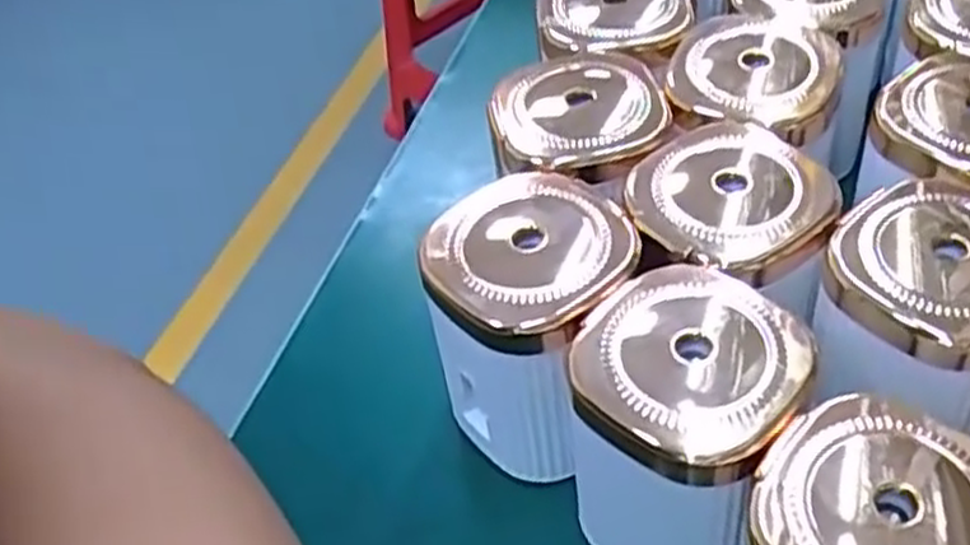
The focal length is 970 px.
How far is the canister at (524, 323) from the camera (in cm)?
28.4
